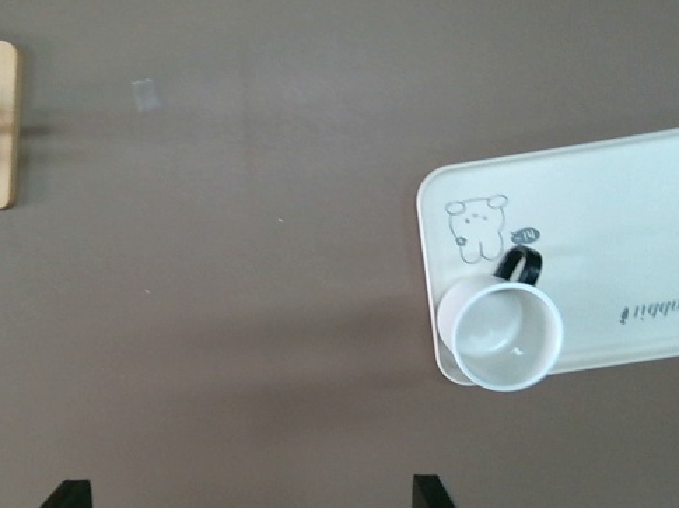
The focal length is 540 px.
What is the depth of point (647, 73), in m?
0.504
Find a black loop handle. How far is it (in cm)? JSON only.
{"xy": [517, 254], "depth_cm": 50.7}
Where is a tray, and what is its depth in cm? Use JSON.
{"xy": [626, 216], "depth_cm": 52.2}
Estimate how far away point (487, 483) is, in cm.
56.9
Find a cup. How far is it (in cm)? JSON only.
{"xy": [499, 323], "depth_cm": 54.2}
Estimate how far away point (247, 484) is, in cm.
57.8
